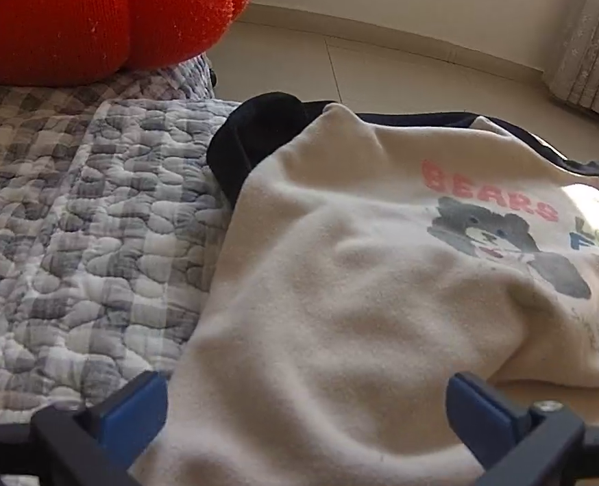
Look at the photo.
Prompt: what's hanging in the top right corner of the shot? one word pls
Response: Curtain

Prompt: Range to the spot at pixel 478,239?
Response: 0.286 metres

Prompt: Depth reading at the spot at pixel 134,298?
Response: 0.212 metres

Prompt: What is the distance between the camera and the spot at pixel 316,280?
Response: 0.205 metres

Prompt: How far away does the beige sweatshirt seen at 380,296 sit from the point where this was shot?
Response: 0.197 metres

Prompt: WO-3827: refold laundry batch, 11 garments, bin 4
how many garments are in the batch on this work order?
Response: 11 garments

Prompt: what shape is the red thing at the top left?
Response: Rounded, with bulging lobes

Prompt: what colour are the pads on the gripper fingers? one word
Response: Blue

